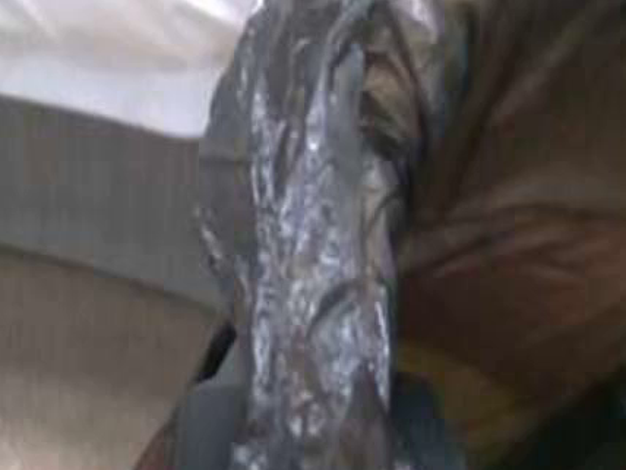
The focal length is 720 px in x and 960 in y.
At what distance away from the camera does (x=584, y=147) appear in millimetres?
171

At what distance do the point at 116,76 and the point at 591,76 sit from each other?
26.3 centimetres

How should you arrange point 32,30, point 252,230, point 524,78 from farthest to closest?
point 32,30 > point 524,78 > point 252,230

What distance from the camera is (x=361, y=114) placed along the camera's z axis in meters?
0.12

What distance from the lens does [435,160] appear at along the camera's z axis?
0.14 m

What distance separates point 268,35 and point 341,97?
22mm

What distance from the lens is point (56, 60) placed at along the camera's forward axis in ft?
1.19

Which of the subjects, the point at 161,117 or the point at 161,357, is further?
the point at 161,357

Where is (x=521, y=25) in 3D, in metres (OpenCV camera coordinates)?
(0.040, -0.030, 0.147)

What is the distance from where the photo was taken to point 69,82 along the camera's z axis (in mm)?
370

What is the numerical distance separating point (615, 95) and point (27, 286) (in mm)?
496

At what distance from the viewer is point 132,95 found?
0.37 m

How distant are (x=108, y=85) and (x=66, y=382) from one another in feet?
0.71

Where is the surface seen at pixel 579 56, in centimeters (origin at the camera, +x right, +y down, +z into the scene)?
(5.4, -2.7, 15.8)

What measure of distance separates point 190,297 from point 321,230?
0.48 metres

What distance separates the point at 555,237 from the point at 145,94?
0.801ft

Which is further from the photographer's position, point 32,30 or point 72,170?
point 72,170

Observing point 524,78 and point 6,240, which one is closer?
point 524,78

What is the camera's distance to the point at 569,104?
16.4 cm

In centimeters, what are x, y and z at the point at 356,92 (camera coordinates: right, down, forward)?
(0.7, -1.7, 11.9)

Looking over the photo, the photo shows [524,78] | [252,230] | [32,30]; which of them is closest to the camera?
[252,230]

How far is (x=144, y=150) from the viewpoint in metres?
0.50

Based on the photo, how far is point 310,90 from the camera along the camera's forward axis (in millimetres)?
118
